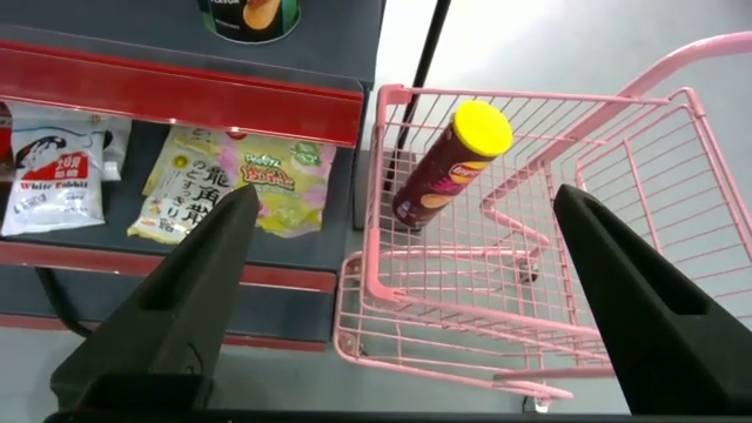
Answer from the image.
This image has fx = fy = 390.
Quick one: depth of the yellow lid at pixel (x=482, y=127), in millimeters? approx. 409 mm
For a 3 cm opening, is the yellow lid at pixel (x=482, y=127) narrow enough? no
